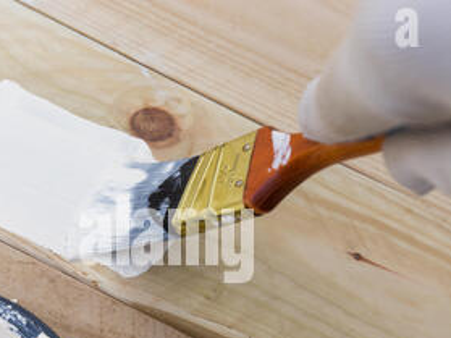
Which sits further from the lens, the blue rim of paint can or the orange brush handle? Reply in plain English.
The blue rim of paint can lies farther out.

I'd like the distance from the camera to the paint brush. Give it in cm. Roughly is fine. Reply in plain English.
About 41 cm.

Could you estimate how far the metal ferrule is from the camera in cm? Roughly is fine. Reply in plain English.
Approximately 41 cm.

